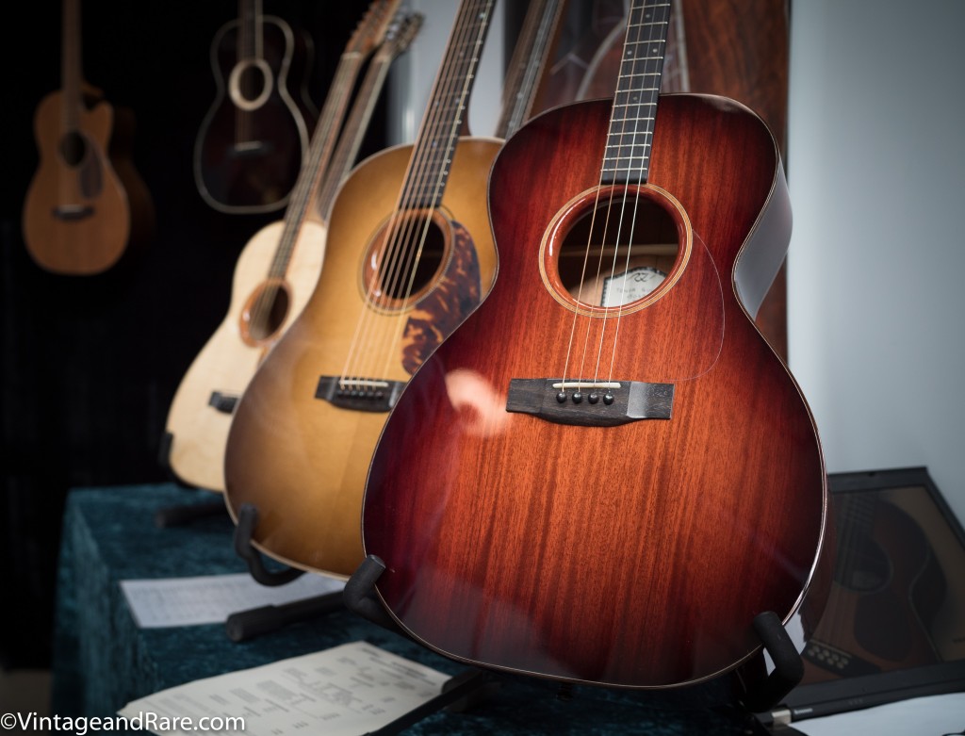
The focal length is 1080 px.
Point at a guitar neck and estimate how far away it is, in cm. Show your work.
Location: (364, 109)
Endpoints: (319, 213), (408, 14)
Apparent span = sqrt((408 - 319)^2 + (213 - 14)^2) = 218 px
Actual span ≈ 35.6 cm
Depth = focal length * actual span / apparent span = 1080 * 35.6 / 218 = 176.4 cm
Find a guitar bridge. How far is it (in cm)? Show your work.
Location: (589, 401)
Endpoints: (508, 398), (672, 403)
Apparent span = sqrt((672 - 508)^2 + (403 - 398)^2) = 164 px
Actual span ≈ 14.0 cm
Depth = focal length * actual span / apparent span = 1080 * 14.0 / 164 = 92.2 cm
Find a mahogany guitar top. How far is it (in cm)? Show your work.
Location: (598, 490)
Endpoints: (550, 673), (685, 94)
Apparent span = sqrt((685 - 550)^2 + (673 - 94)^2) = 595 px
Actual span ≈ 50.4 cm
Depth = focal length * actual span / apparent span = 1080 * 50.4 / 595 = 91.5 cm
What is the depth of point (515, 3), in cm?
173.5
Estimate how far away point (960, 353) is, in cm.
112.1
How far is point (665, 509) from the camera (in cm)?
88.2
